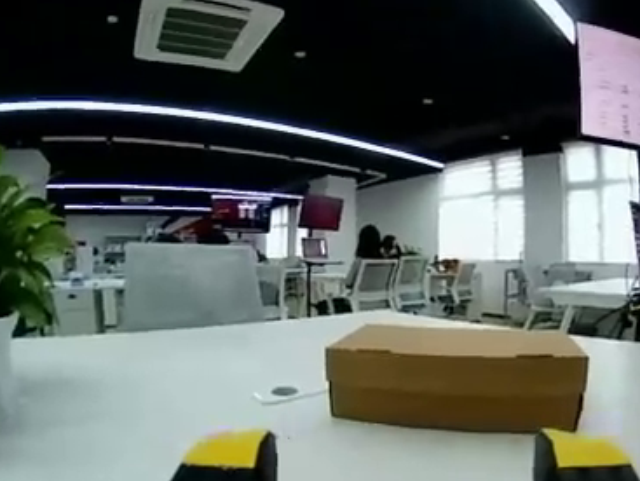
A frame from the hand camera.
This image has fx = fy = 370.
Please compute the straight-line distance between the surface at (391,220) and the surface at (605,377). Tell me briefly. Somewhere around 5919 mm.
Need the closer of the surface at (391,220) and the surface at (605,189) to the camera. Answer in a sentence. The surface at (605,189) is closer.
How far away from the viewer does the surface at (616,51) sit? Answer in a sentence. That's 670 mm.
Measure the surface at (511,347) to the surface at (616,51), straight line. Tell me briefly. Best guess: 936 mm.
Is the surface at (511,347) in front of the surface at (605,377), as seen from the camera? Yes.
Find the distance between the surface at (367,410) and the camera. Answer in a sentence. The camera is 395 mm from the surface at (367,410).
Does the surface at (168,448) lie beyond 240 mm of the camera? Yes.
how far between the surface at (367,410) and the surface at (168,448)
Tell me briefly. Roughly 235 mm in a straight line.
